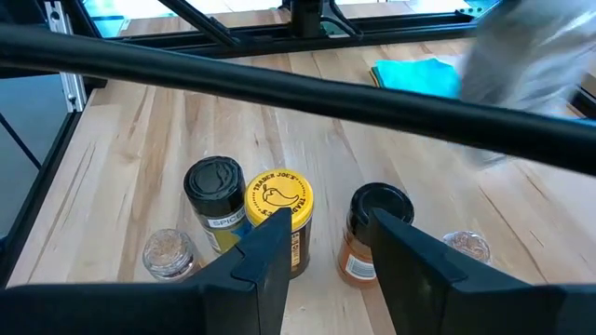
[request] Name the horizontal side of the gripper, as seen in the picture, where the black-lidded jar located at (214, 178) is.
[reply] Left
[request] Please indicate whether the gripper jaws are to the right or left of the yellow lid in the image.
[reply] Right
